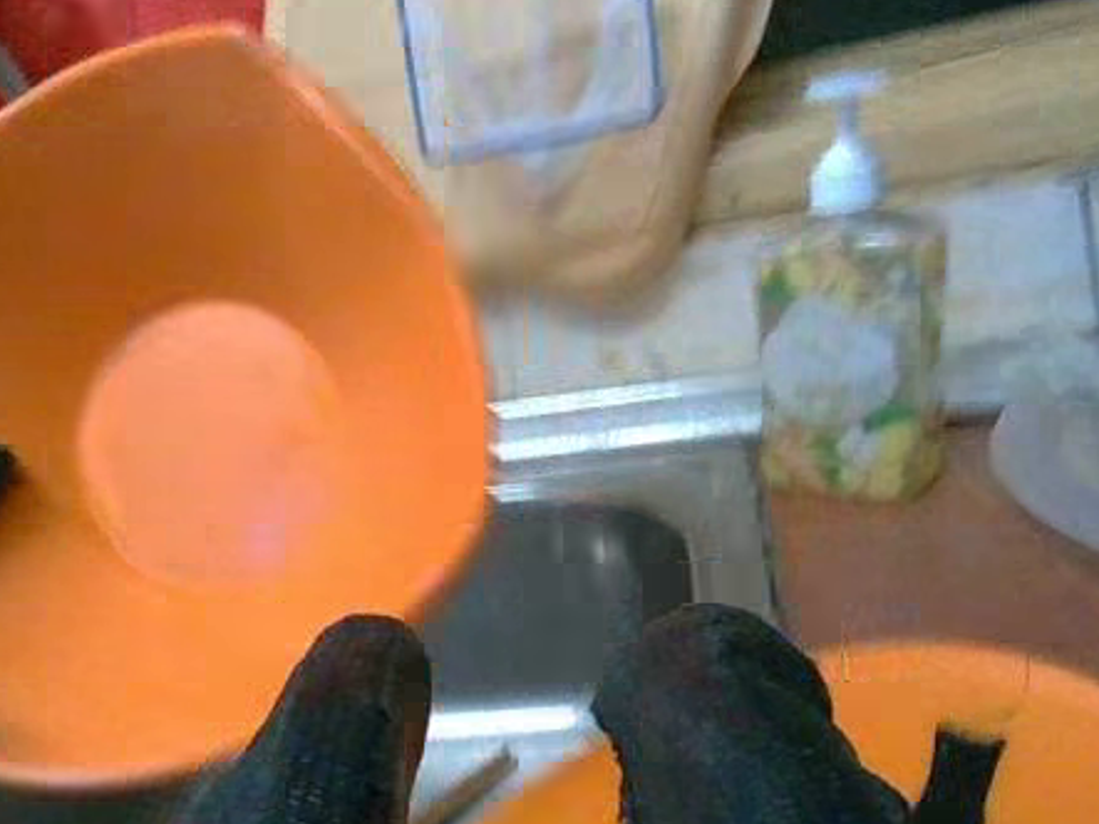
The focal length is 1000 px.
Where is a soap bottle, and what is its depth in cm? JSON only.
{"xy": [854, 289], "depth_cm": 43.1}
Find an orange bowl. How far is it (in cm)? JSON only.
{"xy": [172, 284], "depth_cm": 30.2}
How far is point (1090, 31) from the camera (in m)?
0.503
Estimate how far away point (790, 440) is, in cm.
48.0
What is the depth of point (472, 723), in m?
0.609
